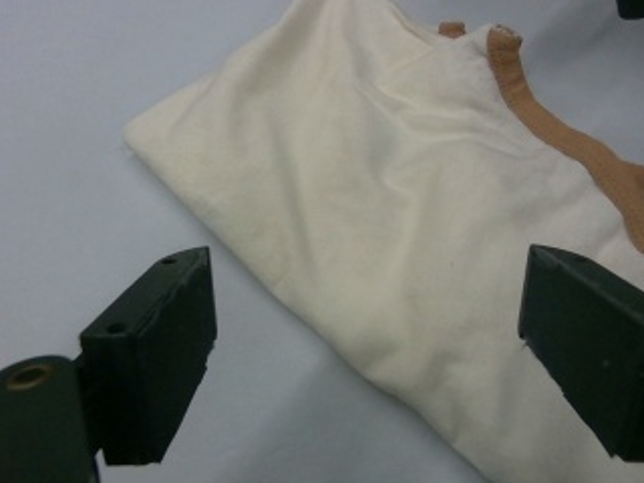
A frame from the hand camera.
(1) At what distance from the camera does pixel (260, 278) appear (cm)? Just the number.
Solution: 16.0
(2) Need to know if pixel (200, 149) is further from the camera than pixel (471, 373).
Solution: yep
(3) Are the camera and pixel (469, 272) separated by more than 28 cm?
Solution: nope
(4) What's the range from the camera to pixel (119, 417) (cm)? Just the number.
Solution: 6.7
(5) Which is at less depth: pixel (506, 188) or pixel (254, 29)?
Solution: pixel (506, 188)
